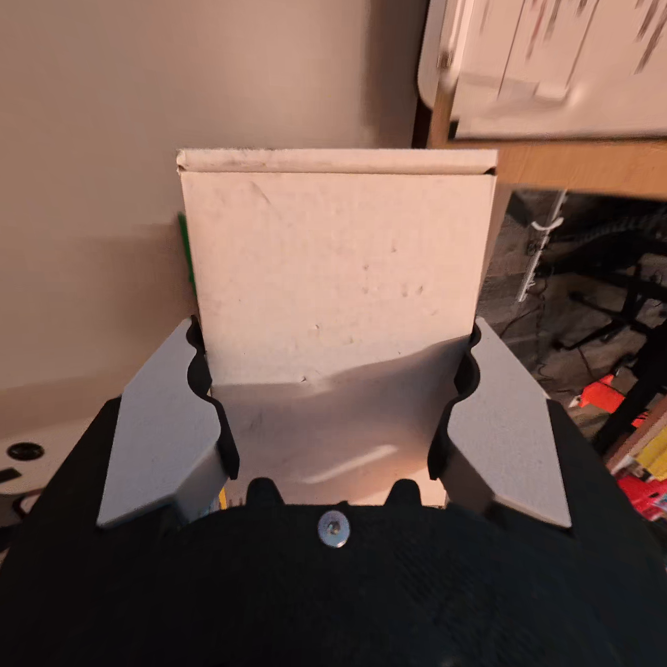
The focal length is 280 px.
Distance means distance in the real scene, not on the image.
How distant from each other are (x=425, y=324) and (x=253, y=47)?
301mm

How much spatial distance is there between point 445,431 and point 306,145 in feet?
1.056

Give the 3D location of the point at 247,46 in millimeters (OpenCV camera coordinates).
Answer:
(-74, -250, 243)

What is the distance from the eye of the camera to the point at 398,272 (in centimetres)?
10.1

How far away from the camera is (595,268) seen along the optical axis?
1.466 m

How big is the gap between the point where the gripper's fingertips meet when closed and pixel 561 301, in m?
2.166

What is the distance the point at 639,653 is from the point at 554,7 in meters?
0.294

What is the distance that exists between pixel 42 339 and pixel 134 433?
35.8cm

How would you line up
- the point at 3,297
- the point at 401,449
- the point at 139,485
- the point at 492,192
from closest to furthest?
the point at 139,485 < the point at 492,192 < the point at 401,449 < the point at 3,297

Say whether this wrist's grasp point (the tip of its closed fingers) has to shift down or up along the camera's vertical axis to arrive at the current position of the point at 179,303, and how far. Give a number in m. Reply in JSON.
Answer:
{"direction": "up", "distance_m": 0.022}

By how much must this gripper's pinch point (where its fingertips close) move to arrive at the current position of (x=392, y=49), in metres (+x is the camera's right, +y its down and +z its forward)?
(0.059, -0.267, 0.125)

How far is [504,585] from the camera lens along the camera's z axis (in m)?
0.043

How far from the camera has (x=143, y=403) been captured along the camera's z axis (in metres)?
0.079

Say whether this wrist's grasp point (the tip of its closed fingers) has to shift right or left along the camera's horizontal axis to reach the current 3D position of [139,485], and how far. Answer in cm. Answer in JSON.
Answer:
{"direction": "left", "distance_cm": 4.1}

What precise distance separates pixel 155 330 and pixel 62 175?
167mm

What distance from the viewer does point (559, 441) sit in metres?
0.069

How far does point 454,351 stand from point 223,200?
10.1 cm

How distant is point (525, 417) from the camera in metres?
0.075

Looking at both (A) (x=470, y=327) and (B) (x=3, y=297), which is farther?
(B) (x=3, y=297)

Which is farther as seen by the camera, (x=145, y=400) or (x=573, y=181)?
(x=573, y=181)

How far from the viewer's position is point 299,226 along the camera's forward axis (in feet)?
0.306

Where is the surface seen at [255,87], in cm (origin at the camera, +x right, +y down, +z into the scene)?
(-7.2, -22.7, 25.9)

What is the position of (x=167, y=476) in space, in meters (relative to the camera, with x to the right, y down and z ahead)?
(-0.036, 0.031, 0.061)

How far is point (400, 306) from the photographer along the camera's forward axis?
10.5cm

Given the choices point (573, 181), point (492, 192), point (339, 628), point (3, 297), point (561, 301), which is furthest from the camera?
point (561, 301)

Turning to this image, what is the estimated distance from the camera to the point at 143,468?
0.205 ft

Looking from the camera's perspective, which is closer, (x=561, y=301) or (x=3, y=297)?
(x=3, y=297)
